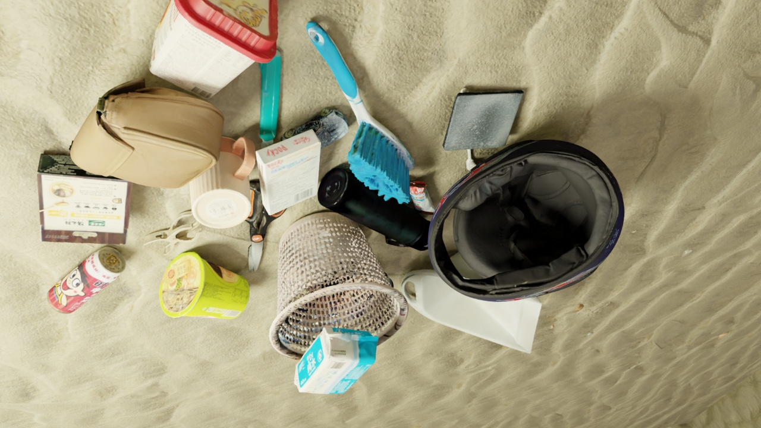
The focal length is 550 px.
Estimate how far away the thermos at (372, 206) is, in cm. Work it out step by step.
Edge pixels: (321, 180), (427, 241)
Actual size across the line of sight ≈ 21.1 cm
Apparent size = √((427 − 321)² + (241 − 180)²) = 122 px
Depth = focal length × actual size ÷ apparent size = 550 × 21.1 ÷ 122 = 95.1 cm
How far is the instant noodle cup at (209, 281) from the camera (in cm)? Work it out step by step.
Edge pixels: (159, 287), (249, 287)
Actual size across the line of sight ≈ 15.7 cm
Apparent size = 249 − 159 = 90 px
Depth = focal length × actual size ÷ apparent size = 550 × 15.7 ÷ 90 = 95.9 cm
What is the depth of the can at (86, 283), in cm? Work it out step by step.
Edge pixels: (53, 307), (120, 253)
Actual size across the line of sight ≈ 14.1 cm
Apparent size = √((120 − 53)² + (307 − 253)²) = 86 px
Depth = focal length × actual size ÷ apparent size = 550 × 14.1 ÷ 86 = 90.2 cm
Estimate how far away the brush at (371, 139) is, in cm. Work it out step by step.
Edge pixels: (306, 28), (409, 180)
Actual size across the line of sight ≈ 26.1 cm
Apparent size = √((409 − 306)² + (180 − 28)²) = 184 px
Depth = focal length × actual size ÷ apparent size = 550 × 26.1 ÷ 184 = 78.0 cm
